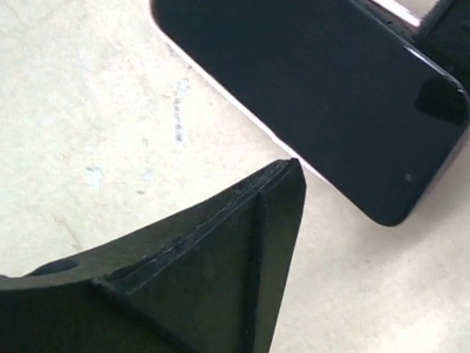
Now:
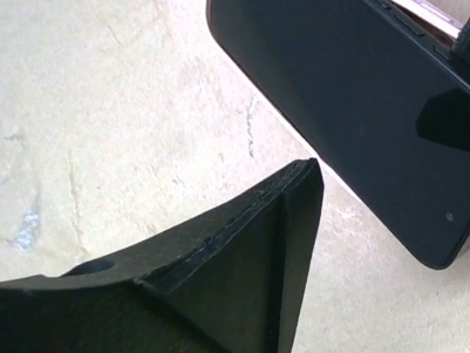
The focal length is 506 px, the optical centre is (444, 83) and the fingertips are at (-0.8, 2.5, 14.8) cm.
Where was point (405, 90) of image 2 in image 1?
[372, 70]
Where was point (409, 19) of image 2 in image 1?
[378, 9]
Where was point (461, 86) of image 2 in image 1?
[427, 64]
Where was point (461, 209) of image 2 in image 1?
[419, 169]
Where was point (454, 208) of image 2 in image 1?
[412, 168]
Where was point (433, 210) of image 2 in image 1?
[390, 172]
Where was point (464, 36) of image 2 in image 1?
[427, 24]
